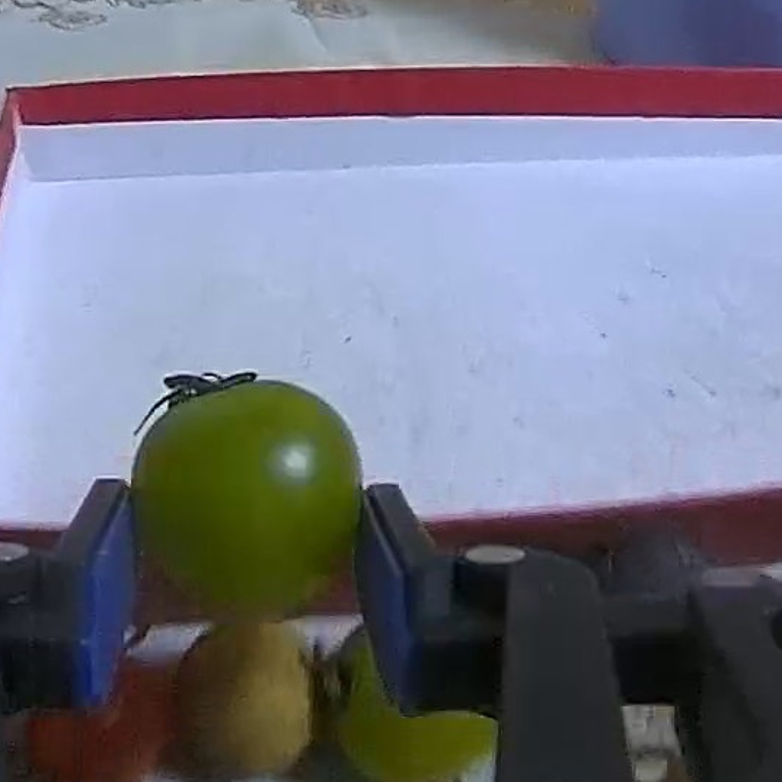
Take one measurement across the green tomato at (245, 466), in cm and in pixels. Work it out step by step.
True span ≈ 3.4 cm
Endpoints: (242, 374), (250, 614)
Span in pixels = √((250 - 242)² + (614 - 374)²) = 240 px
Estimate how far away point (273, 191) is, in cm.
35.5
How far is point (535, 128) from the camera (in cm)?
36.9
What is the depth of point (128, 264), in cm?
32.2
